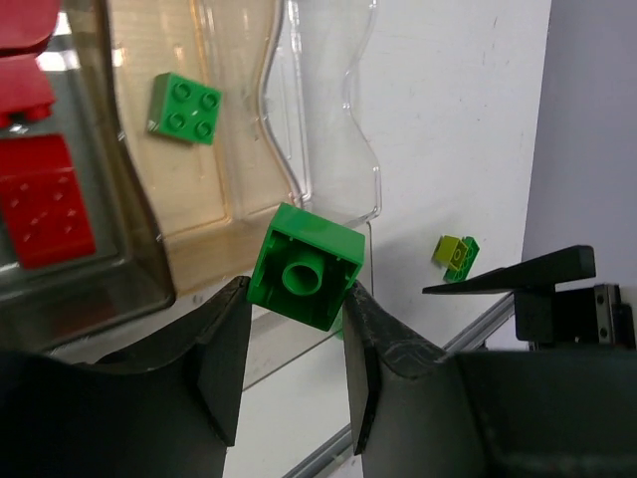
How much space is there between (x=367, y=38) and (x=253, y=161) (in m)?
0.15

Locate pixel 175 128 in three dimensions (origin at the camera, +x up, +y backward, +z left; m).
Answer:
(0.060, -0.206, 0.072)

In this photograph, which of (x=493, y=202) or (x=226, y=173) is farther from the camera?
(x=493, y=202)

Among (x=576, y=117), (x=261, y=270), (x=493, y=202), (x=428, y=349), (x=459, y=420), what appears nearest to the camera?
(x=459, y=420)

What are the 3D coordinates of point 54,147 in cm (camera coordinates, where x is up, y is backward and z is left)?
(4.4, -17.8, 11.8)

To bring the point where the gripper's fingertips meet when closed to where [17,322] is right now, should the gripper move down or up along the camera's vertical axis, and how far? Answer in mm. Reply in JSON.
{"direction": "down", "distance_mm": 19}

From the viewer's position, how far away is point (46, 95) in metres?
0.16

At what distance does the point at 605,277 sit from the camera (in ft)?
2.12

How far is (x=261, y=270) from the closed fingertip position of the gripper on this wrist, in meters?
0.02

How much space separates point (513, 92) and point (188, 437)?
1.916 ft

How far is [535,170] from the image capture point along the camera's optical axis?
67.3 centimetres

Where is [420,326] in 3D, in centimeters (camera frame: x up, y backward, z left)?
(-10.4, -48.7, -13.7)

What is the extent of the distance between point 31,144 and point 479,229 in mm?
511

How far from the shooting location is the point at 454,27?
40.0cm

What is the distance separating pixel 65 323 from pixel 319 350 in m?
0.24

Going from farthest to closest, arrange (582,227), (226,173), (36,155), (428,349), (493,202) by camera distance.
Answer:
1. (582,227)
2. (493,202)
3. (226,173)
4. (36,155)
5. (428,349)

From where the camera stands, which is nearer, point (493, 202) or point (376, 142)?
point (376, 142)

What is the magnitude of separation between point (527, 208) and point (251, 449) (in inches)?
22.01

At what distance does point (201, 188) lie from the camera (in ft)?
0.83

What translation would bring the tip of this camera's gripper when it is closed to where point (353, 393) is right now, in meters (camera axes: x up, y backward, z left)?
(-0.025, 0.041, -0.017)

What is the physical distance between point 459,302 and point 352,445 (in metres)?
0.24

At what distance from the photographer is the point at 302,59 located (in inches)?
11.18

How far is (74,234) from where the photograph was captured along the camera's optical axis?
18.8 cm

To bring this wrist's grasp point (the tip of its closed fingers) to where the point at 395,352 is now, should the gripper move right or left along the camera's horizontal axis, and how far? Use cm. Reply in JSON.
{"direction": "right", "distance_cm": 2.2}

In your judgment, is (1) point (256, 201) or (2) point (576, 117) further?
(2) point (576, 117)

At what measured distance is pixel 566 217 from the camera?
660 millimetres

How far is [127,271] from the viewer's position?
8.56 inches
